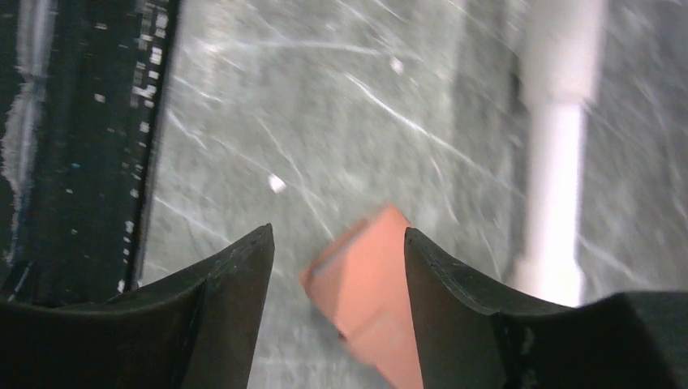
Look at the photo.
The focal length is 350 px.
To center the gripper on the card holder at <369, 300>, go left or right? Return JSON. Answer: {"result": "right"}
